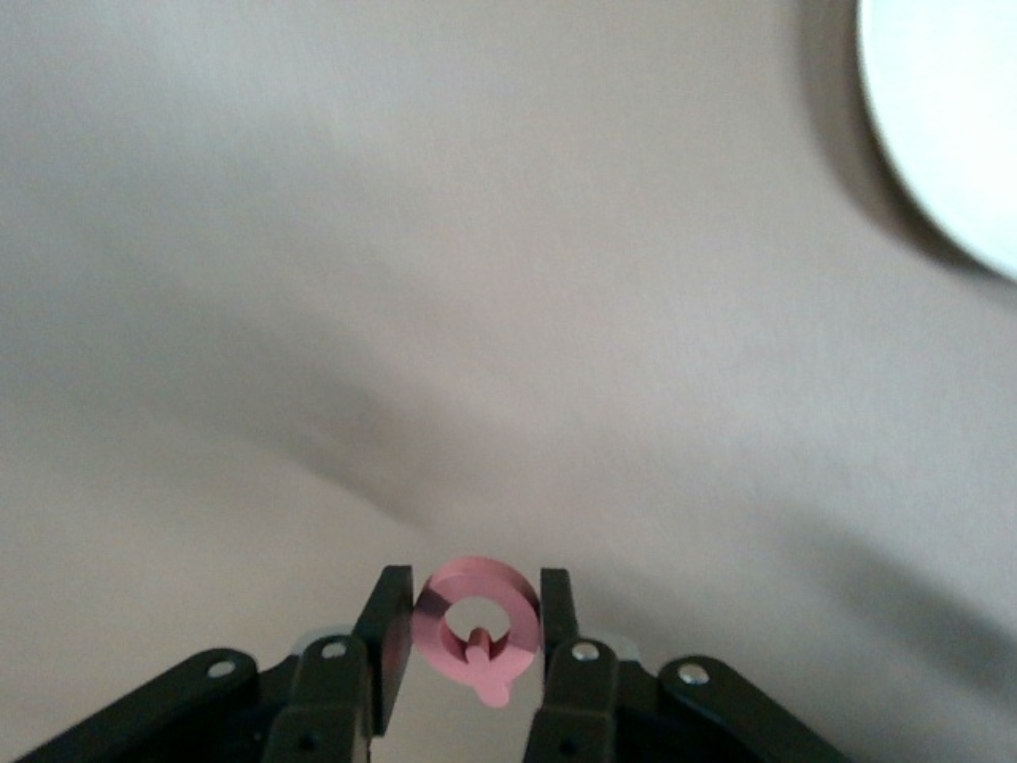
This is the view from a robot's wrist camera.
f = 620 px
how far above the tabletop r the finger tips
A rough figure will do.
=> 87 mm.
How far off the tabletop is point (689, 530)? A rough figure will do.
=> 0 mm.
